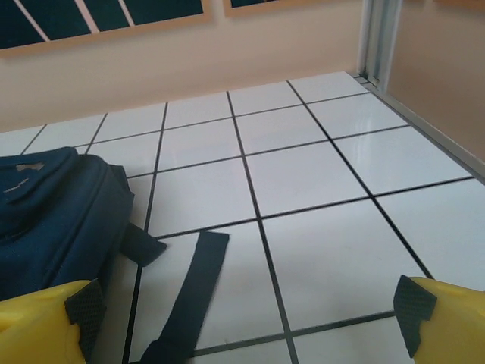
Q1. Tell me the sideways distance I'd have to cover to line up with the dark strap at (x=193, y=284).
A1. 3.7 centimeters left or so.

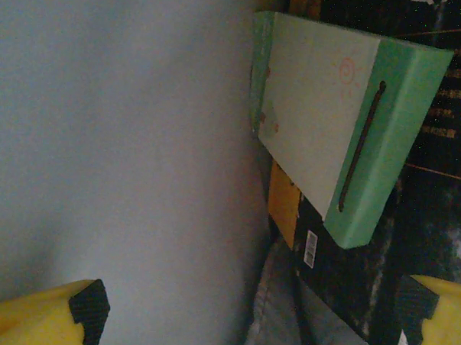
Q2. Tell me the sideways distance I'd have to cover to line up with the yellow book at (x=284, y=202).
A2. 2.9 centimeters right or so.

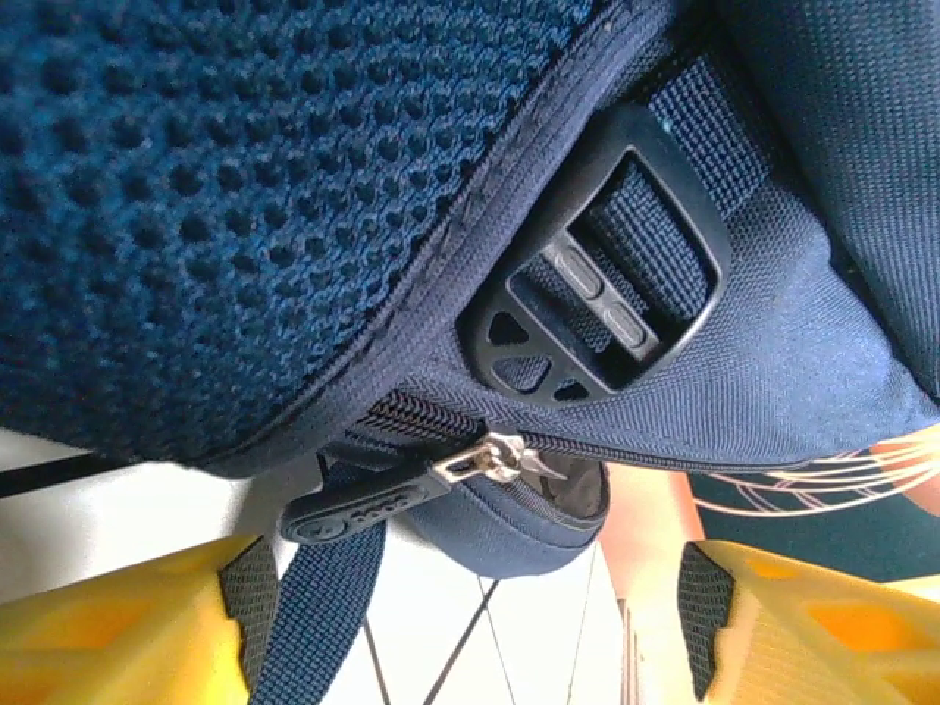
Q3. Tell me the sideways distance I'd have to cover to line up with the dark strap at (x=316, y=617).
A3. 3.4 centimeters left or so.

